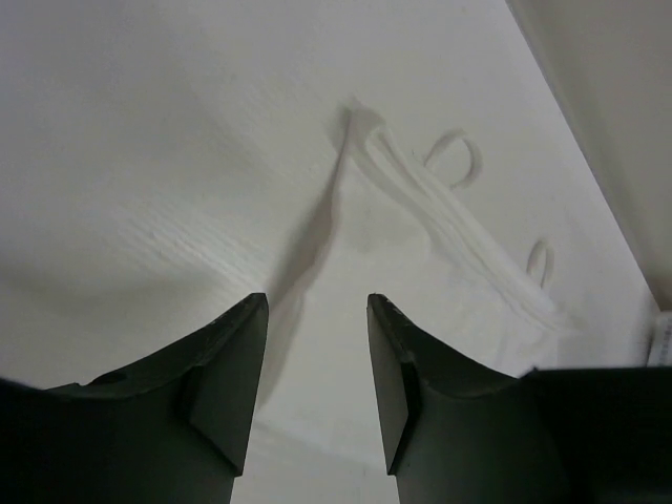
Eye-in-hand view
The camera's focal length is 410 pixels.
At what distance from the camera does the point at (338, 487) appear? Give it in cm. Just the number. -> 24.8
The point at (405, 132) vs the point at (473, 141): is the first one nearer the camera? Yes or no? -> Yes
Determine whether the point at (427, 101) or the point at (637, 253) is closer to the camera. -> point at (427, 101)
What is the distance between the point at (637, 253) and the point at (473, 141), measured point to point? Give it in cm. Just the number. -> 41.0
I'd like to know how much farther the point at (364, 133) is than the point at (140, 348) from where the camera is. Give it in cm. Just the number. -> 7.3
